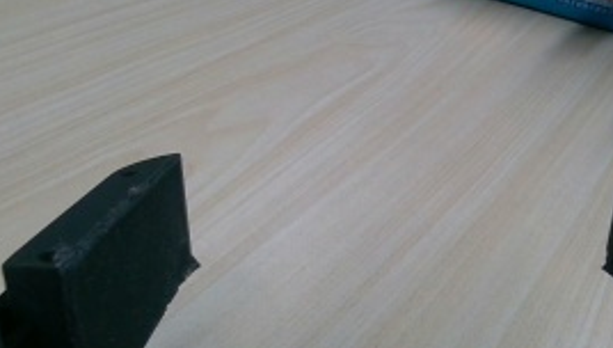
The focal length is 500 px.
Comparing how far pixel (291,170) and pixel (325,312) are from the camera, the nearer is pixel (325,312).
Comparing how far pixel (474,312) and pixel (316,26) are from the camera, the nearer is pixel (474,312).
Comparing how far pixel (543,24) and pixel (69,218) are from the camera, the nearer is pixel (69,218).
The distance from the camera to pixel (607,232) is 18.7 cm.
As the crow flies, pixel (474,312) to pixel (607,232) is 7.1 cm.
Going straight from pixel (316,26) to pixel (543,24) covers 14.9 cm.
